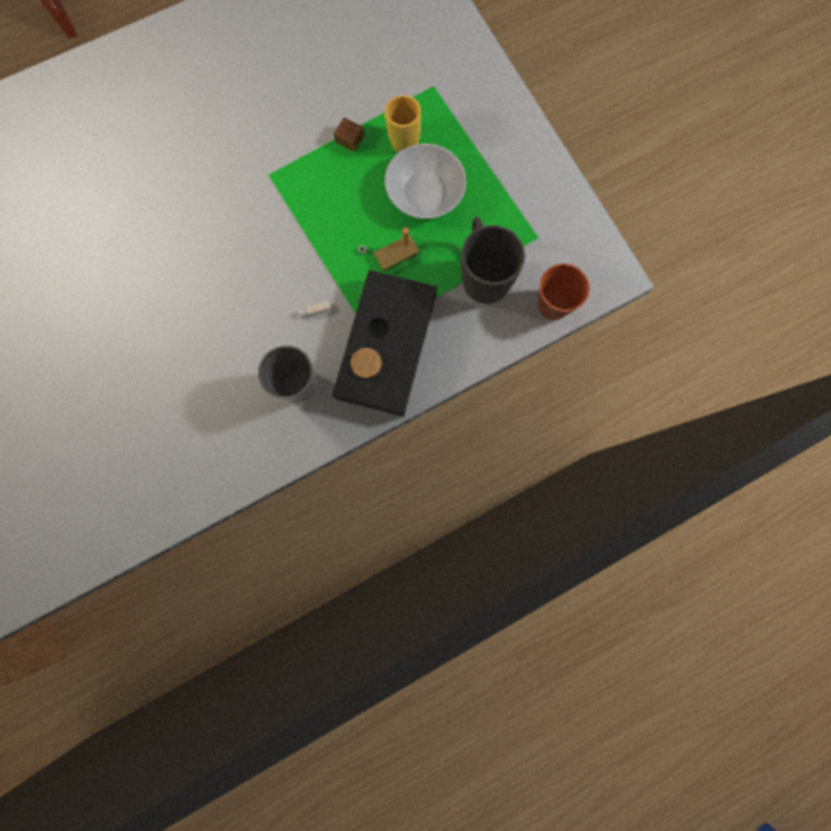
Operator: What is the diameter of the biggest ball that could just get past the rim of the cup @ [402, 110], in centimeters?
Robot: Around 5.2cm.
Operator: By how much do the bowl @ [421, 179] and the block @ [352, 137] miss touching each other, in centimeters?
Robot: Around 8.0cm.
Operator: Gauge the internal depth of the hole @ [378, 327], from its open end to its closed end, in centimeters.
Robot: Around 1.8cm.
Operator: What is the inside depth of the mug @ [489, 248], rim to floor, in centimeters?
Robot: Around 9.9cm.
